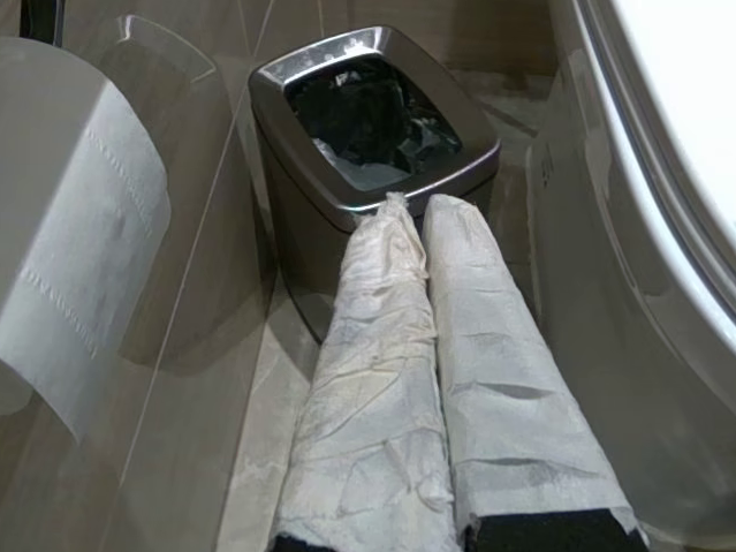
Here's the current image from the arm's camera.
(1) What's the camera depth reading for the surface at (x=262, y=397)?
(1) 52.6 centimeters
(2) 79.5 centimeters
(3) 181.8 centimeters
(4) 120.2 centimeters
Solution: (2) 79.5 centimeters
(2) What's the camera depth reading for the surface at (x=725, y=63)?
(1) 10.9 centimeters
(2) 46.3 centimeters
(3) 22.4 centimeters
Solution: (2) 46.3 centimeters
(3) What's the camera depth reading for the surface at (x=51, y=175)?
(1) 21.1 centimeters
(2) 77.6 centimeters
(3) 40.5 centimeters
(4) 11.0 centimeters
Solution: (1) 21.1 centimeters
